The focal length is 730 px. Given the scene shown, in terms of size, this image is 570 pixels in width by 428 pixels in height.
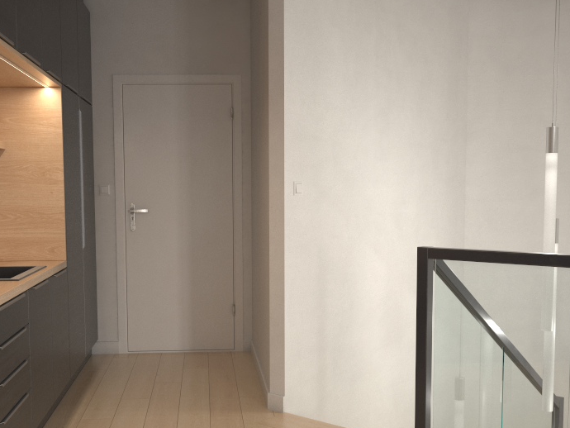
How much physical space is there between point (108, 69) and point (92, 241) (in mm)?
1300

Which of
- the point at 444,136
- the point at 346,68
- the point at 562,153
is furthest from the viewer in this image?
the point at 562,153

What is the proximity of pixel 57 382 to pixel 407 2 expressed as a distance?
333 centimetres

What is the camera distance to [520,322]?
3098 millimetres

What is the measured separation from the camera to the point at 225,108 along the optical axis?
561cm

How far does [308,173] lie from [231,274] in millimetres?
1667

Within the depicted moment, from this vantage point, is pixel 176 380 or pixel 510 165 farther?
pixel 510 165

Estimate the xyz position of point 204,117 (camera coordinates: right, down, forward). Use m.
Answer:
(-0.62, -0.73, 5.60)

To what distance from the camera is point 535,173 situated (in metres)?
5.90

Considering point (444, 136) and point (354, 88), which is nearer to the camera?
point (354, 88)

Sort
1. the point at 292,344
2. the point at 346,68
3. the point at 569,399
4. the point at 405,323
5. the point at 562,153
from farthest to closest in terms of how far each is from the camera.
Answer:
1. the point at 562,153
2. the point at 405,323
3. the point at 346,68
4. the point at 292,344
5. the point at 569,399

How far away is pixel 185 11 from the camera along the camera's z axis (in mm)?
5552

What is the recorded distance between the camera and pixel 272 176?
13.6ft

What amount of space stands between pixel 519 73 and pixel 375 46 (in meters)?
1.64

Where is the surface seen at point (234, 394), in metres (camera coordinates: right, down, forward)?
(-0.31, 1.12, 4.48)

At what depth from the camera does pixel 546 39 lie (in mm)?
5869

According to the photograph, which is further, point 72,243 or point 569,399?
point 72,243

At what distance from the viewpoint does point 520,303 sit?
310 cm

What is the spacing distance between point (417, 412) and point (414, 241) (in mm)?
2008

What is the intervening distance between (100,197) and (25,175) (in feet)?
4.16

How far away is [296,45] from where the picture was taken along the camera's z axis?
4.13m

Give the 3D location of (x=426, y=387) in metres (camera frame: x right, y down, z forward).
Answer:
(0.64, 0.79, 3.35)

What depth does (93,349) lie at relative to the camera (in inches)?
218
